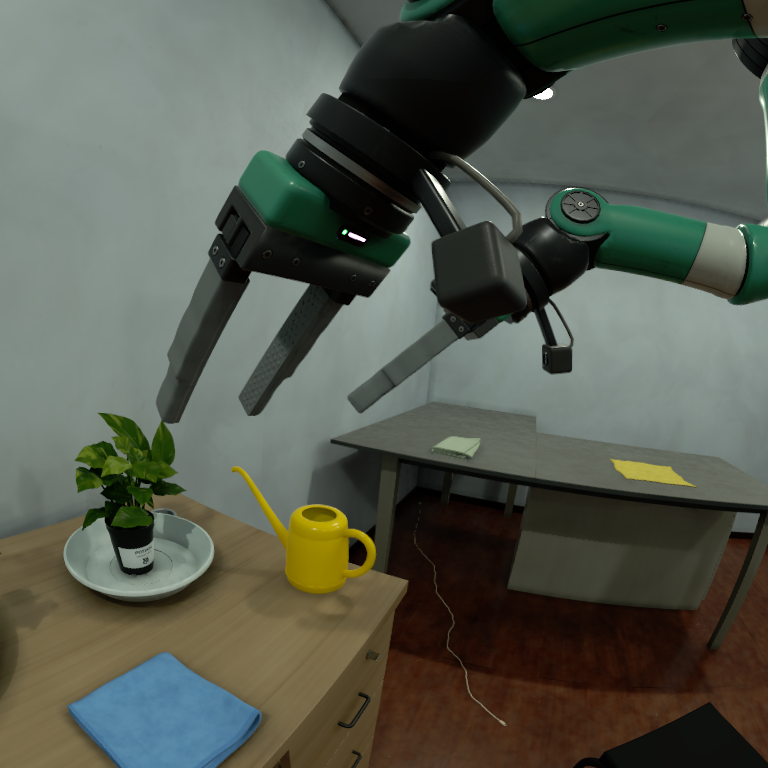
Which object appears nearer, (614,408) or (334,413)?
(334,413)

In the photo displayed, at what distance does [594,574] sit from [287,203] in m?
2.02

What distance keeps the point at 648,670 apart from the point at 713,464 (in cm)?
105.8

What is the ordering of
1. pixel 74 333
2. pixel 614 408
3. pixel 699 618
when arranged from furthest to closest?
pixel 614 408 > pixel 699 618 > pixel 74 333

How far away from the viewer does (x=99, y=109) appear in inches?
19.27

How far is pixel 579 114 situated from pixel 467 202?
1.26 metres

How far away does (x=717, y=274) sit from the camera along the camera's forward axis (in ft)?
0.77

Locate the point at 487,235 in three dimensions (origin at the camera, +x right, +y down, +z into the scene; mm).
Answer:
(30, -43, 105)

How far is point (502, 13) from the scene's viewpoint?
0.09 metres

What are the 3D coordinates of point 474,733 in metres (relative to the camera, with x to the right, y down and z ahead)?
(0.281, 1.085, 0.841)

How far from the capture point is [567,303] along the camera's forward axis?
2.52m

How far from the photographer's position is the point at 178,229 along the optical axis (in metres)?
0.77

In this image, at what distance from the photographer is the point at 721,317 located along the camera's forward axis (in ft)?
6.73

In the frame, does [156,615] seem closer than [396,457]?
Yes

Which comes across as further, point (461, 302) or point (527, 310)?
point (527, 310)

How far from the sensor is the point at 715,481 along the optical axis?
3.845 feet

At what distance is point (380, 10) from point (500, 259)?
1733mm

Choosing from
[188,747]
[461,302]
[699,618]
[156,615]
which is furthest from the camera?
[699,618]

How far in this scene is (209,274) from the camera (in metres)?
0.15

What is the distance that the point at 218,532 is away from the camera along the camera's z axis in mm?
665

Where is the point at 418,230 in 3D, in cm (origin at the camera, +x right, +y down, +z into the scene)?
(21.6, -96.0, 230.2)

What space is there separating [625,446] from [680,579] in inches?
30.98

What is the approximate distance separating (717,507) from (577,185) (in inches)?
93.26
